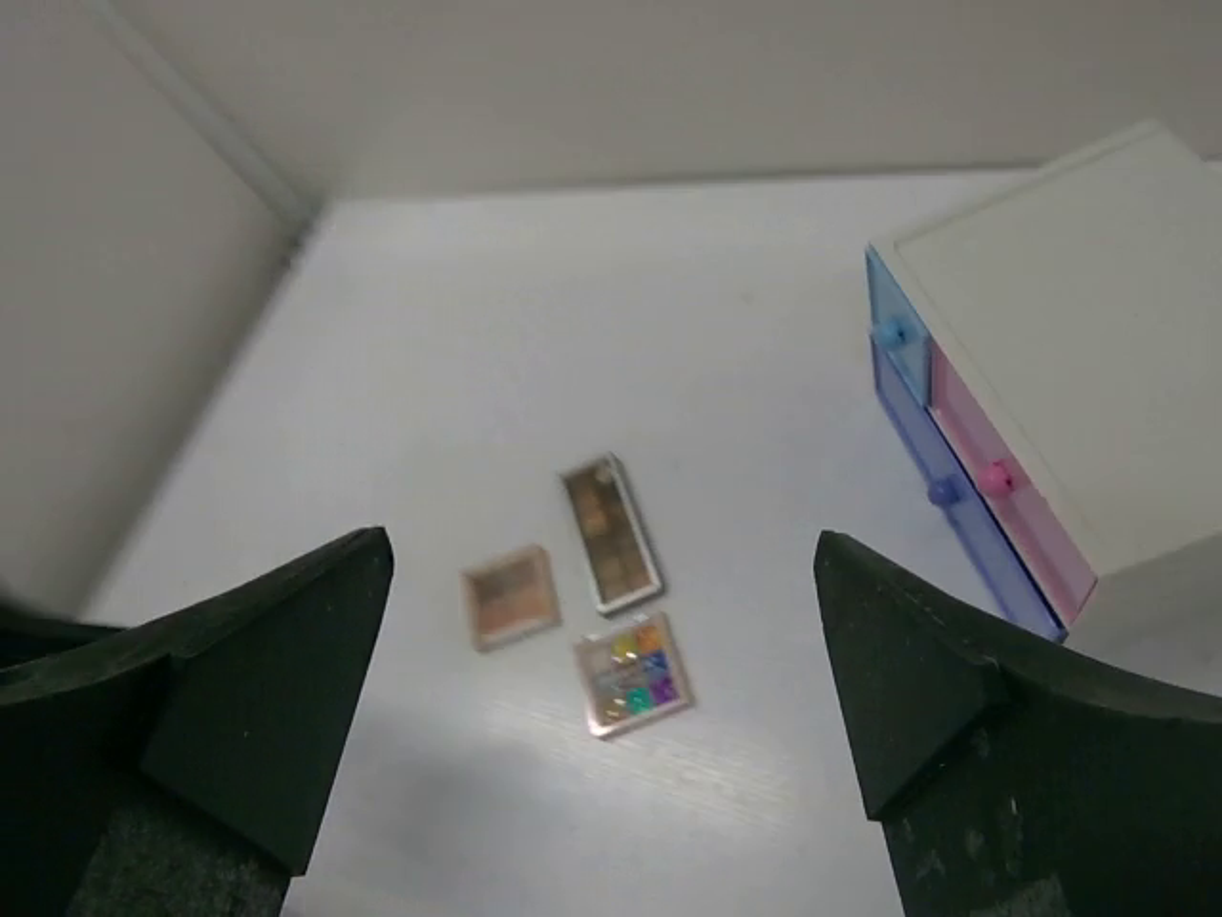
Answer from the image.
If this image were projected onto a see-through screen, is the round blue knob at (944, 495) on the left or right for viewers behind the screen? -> left
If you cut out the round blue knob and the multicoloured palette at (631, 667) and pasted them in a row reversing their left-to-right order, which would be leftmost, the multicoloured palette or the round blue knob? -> the round blue knob
